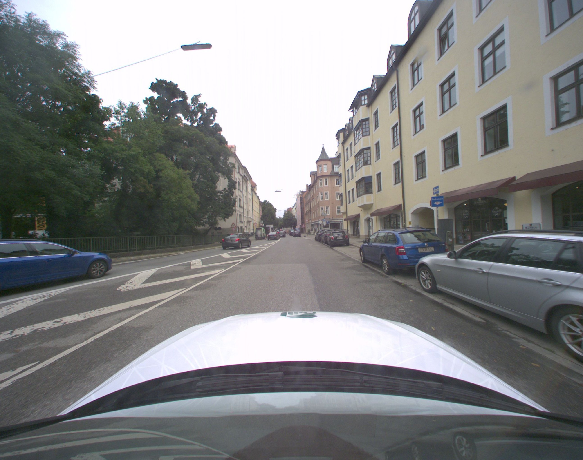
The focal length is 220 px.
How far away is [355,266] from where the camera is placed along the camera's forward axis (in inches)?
357

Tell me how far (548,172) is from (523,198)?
143cm

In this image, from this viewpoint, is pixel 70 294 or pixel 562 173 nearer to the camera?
pixel 70 294

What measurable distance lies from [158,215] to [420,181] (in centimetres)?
2381

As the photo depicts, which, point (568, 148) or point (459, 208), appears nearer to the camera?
point (568, 148)

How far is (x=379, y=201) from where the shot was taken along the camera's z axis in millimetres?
22468

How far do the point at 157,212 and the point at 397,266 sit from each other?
934 inches

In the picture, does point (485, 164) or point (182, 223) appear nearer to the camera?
point (485, 164)

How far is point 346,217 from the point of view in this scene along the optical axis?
106 feet

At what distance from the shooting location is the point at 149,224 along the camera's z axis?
2215 centimetres

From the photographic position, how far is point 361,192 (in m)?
25.4

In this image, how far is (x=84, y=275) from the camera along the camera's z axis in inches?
288

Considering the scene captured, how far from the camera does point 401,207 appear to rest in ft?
59.5

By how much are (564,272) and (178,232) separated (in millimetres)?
30075

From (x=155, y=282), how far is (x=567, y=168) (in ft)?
45.4

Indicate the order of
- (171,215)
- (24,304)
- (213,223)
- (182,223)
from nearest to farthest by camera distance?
1. (24,304)
2. (171,215)
3. (182,223)
4. (213,223)

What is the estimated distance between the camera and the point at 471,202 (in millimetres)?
11881

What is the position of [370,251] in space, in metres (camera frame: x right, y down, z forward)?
(3.02, 0.93, 8.83)

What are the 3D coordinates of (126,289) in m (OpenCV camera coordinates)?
(-4.74, 1.67, 6.10)

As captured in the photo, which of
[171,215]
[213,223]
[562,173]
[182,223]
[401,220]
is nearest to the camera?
[562,173]

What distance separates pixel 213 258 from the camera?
13485mm

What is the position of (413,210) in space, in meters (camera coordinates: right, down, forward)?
(8.97, -1.40, 16.66)

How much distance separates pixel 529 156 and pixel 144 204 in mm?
26883
